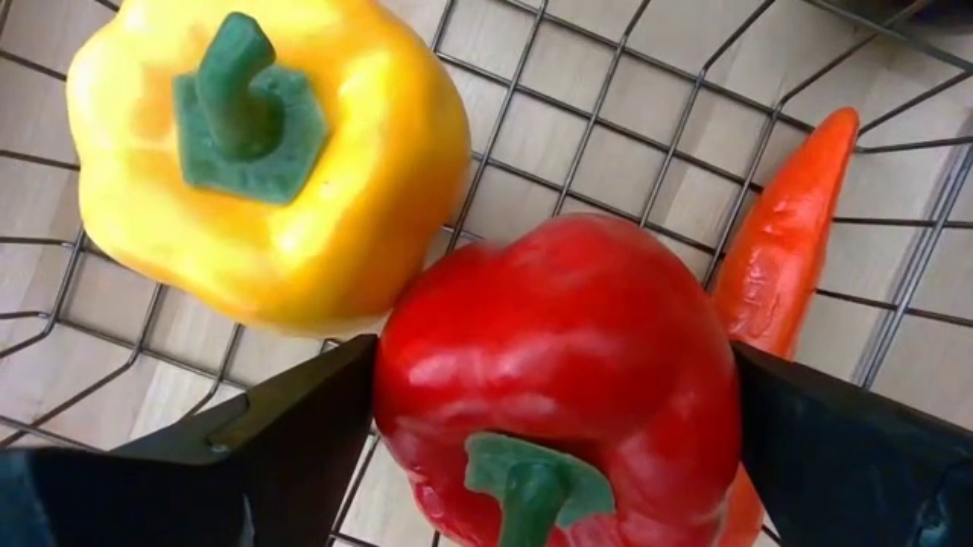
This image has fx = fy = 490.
<question>how far from the shiny red pepper are the gripper tips right now</question>
<answer>3.2 cm</answer>
<question>Alignment to the long orange carrot, two components please: lateral and vertical.</question>
<answer>7.8 cm right / 1.5 cm up</answer>
<question>What is the remaining forward travel for the fingers to reach the long orange carrot?</question>
<answer>4.6 cm</answer>
<question>Which side would I find the green stem on relative to my fingers, left or right?</question>
<answer>Left</answer>
<question>In the gripper's frame of reference, is the green stem up or down from the jaws' axis, and how much?</question>
<answer>4.7 cm up</answer>
